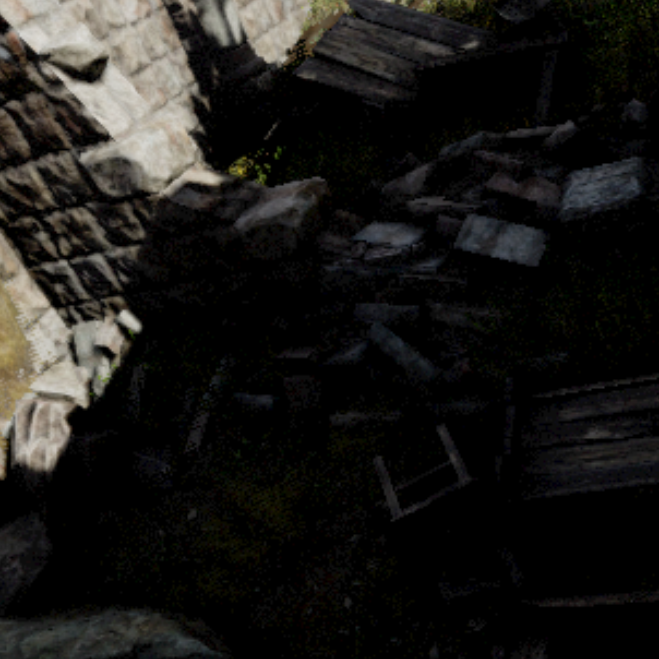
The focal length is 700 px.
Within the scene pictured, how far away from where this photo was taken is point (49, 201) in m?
7.33

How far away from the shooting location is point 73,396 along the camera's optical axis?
772cm

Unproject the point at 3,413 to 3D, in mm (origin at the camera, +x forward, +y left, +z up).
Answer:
(7290, 3267, -927)

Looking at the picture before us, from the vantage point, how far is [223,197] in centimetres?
707

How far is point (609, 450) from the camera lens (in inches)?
164

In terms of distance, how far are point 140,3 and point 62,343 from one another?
499 cm

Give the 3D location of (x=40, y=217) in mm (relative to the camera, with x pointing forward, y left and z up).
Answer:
(7469, 2801, 989)

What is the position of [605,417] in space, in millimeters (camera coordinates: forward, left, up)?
(4425, -1815, -598)

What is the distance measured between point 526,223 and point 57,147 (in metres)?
4.24

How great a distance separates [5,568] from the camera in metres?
5.96

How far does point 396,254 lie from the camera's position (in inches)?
252

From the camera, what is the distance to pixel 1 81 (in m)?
6.77

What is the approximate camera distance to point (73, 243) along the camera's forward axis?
753 cm

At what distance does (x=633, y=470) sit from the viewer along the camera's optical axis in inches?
156

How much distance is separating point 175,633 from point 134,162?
13.6 ft
